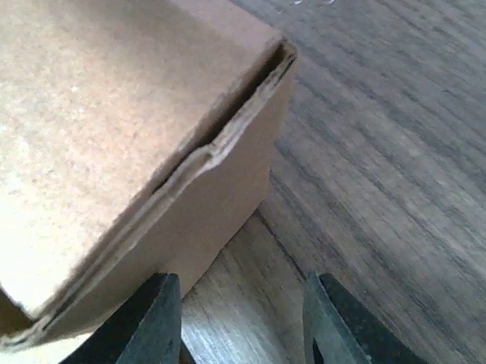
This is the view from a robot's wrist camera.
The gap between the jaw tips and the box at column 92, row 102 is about 59mm.
